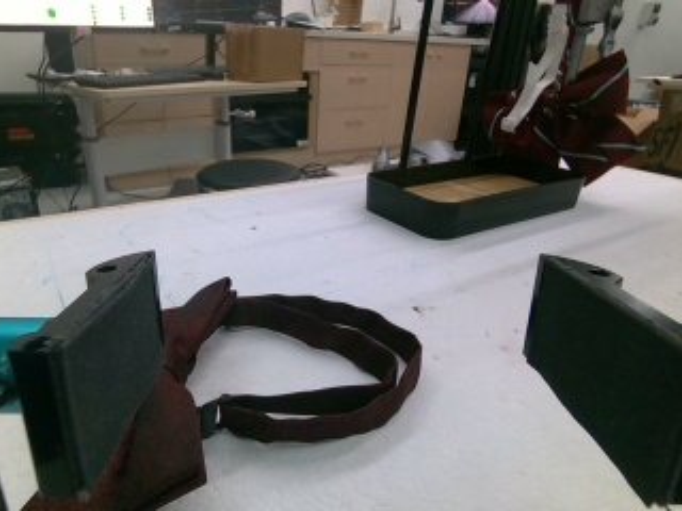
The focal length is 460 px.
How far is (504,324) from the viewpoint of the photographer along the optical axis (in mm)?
257

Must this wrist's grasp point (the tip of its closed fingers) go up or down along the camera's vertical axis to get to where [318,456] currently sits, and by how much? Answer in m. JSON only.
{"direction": "down", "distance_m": 0.065}

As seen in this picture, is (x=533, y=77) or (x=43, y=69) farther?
(x=43, y=69)

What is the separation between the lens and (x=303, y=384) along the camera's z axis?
20.0cm

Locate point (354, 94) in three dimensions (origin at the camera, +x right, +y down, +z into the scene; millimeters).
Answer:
(78, -972, 2811)

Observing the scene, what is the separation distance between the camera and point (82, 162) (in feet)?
7.25

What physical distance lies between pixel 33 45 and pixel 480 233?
112.98 inches

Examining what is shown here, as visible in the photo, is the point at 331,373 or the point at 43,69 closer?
the point at 331,373

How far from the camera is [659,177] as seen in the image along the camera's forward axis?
58.6 cm

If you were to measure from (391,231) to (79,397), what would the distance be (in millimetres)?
324

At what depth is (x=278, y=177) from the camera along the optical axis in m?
1.32

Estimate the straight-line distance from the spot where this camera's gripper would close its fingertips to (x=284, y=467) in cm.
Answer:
8.3

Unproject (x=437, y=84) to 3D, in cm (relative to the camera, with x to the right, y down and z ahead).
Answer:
(60.5, -108.4, 298.4)

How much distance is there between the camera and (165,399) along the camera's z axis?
0.454 ft

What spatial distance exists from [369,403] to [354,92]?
2.83 meters

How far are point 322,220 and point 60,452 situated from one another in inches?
13.03

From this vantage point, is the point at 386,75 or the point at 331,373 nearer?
the point at 331,373

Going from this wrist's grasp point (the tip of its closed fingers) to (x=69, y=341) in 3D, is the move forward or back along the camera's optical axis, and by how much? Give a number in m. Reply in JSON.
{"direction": "back", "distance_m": 0.056}

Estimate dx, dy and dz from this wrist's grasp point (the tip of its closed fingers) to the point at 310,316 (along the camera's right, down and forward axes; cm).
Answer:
(-1.4, 2.2, 11.0)

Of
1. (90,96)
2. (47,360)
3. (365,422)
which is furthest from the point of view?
(90,96)

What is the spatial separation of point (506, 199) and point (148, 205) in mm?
303

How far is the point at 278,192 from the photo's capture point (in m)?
0.45

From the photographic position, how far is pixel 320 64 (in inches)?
102.61

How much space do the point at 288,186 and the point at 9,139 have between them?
88.10 inches

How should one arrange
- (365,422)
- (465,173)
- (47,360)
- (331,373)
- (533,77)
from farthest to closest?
(465,173) > (533,77) > (331,373) > (365,422) > (47,360)

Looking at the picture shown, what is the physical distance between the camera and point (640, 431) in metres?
0.07

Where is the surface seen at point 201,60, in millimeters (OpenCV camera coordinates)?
(-729, -1017, 2349)
